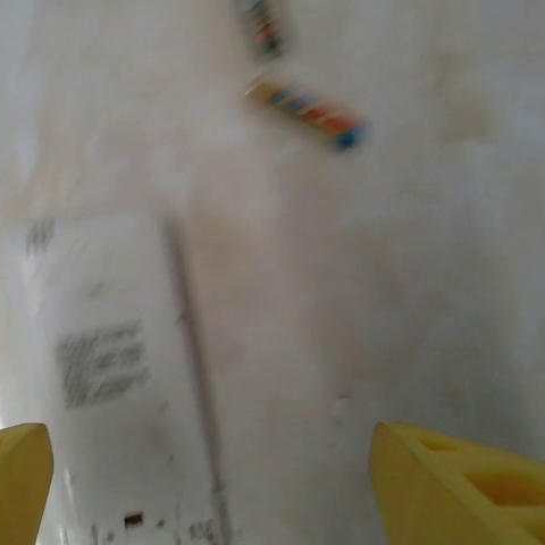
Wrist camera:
- How much more must the gripper move forward for its fingers to be level with the white remote near (124, 375)?
- 4.1 centimeters
- Left or right: which way must the jaws travel to line up with the white remote near (124, 375)?
- Left
